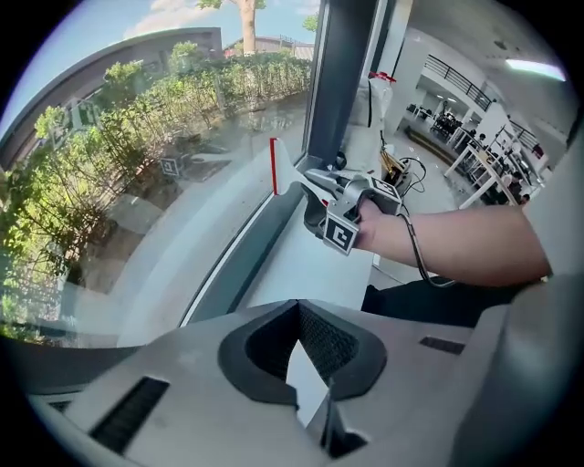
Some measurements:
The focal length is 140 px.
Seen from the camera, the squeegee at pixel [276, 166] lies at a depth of 11.8 inches.
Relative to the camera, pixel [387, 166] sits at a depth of 25.2 inches.
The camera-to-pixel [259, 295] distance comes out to 12.6 inches.
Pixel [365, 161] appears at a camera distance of 21.4 inches.
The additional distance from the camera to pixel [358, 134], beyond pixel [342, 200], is 9.6 inches.
